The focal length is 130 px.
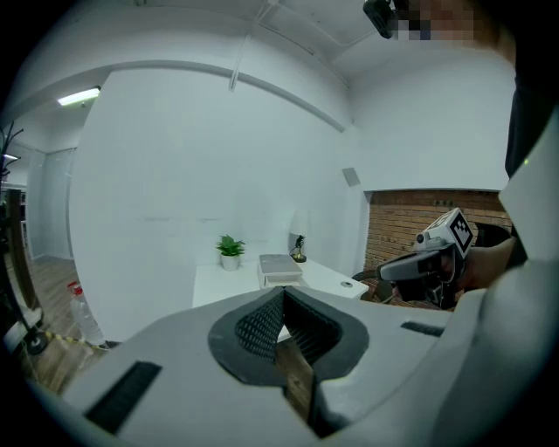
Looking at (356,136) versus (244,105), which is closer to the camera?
(244,105)

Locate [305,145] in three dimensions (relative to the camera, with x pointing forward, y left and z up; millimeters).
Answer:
(1043, -218, 671)

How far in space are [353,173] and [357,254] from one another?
35.17 inches

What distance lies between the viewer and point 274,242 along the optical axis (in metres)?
0.980

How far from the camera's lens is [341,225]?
4.551ft

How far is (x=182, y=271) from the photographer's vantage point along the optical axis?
67.0 cm

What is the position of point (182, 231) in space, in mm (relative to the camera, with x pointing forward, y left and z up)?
(666, 563, -55)

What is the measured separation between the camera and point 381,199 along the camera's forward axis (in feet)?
4.113

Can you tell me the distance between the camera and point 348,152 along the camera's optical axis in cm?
127.6

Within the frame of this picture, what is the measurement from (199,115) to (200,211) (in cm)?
61.7

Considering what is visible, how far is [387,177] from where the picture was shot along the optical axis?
106.3 centimetres

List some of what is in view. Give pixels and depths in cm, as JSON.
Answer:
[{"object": "desk", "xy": [214, 282], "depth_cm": 57.5}]

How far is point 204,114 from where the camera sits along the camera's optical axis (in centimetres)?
63.3

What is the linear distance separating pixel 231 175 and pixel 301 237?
65.1cm

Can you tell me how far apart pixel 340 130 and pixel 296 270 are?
1576 mm

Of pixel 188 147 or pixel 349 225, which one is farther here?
pixel 349 225

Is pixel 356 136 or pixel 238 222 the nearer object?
pixel 238 222

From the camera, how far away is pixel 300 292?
9.9 centimetres
